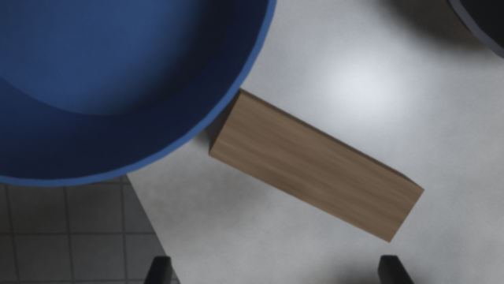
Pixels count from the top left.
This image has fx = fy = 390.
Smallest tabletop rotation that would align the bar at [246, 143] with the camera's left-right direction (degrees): 28
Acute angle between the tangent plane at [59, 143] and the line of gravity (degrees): 8
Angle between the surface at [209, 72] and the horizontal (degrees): 74
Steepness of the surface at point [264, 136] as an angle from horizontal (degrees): 0
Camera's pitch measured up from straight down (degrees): 15
